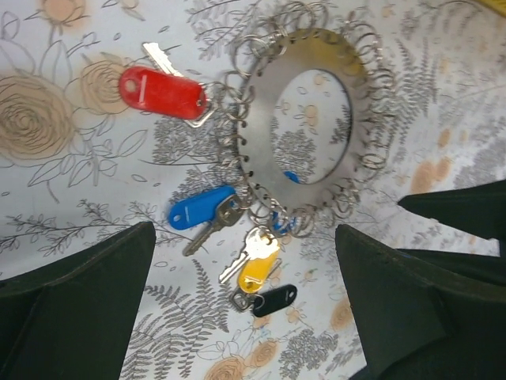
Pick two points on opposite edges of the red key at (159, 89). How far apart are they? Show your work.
Actual span ≈ 4.1 cm
Edge pixels: (134, 66), (192, 120)
Span in the image = √((192 - 134)² + (120 - 66)²) = 79 px
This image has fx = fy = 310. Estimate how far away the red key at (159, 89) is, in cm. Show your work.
Depth = focal length · actual span / span in the image = 310 · 4.1 / 79 = 16.1 cm
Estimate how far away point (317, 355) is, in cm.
32.9
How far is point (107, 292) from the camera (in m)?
0.102
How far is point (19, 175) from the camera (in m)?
0.148
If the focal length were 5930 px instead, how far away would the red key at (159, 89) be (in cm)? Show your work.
Depth = focal length · actual span / span in the image = 5930 · 4.1 / 79 = 307.8 cm
